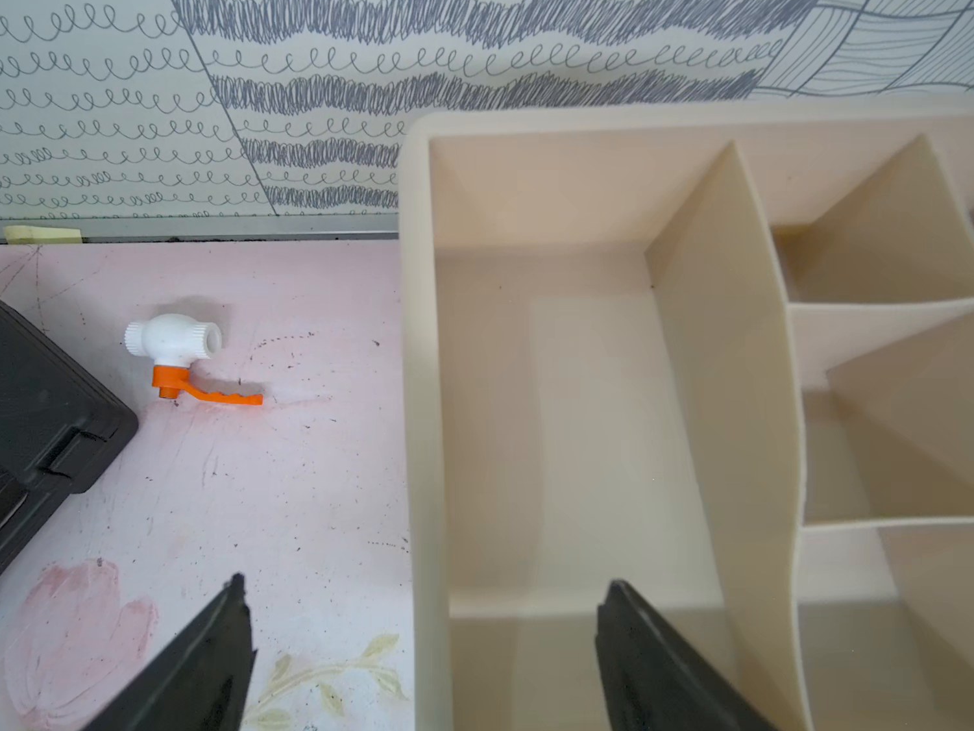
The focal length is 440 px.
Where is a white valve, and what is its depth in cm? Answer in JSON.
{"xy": [172, 338], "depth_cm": 36.4}
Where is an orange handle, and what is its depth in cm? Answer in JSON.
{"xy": [172, 379], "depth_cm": 36.8}
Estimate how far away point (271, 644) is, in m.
0.328
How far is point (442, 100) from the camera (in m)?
0.341
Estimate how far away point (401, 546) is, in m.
0.349
